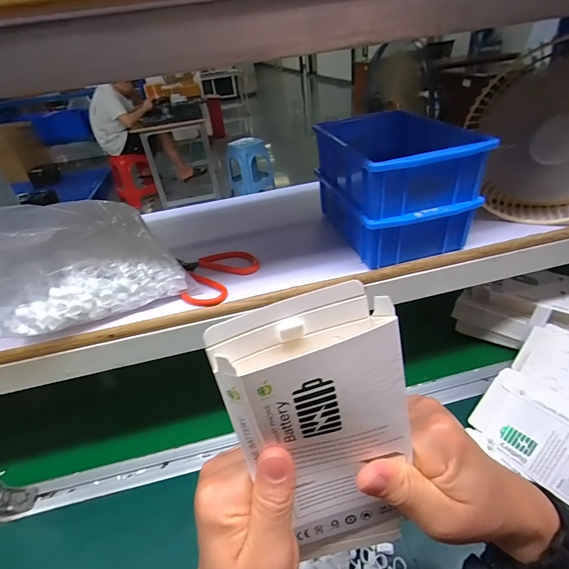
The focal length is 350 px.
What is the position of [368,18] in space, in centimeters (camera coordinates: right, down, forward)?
(6.3, -19.8, 26.4)

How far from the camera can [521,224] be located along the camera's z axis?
0.445 m

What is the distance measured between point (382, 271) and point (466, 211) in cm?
10.8

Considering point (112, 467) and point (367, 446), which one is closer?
point (367, 446)

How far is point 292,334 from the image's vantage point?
160 millimetres

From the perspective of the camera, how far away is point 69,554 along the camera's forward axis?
43.7 cm

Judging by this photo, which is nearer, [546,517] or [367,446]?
[367,446]

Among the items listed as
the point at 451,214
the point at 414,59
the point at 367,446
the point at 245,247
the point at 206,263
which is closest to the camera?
the point at 367,446

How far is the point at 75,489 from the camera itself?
1.546ft

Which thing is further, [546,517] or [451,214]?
[451,214]

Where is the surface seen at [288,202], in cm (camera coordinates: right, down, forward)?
(0.6, -12.8, 55.0)

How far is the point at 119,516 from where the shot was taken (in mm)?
472

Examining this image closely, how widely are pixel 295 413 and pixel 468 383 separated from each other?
18.27 inches

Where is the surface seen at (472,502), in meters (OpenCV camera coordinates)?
(0.099, 0.116, 0.187)

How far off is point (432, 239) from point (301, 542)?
0.320 meters

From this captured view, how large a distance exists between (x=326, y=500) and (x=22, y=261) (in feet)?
1.315

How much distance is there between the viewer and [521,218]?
44.8 cm

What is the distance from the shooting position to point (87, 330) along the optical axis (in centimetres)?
36.4

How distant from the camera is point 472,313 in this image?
0.577 meters

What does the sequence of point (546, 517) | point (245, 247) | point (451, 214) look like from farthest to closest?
point (245, 247) → point (451, 214) → point (546, 517)

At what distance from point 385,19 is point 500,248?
28.7 cm

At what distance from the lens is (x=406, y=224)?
0.365 meters

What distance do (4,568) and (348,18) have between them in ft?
2.205
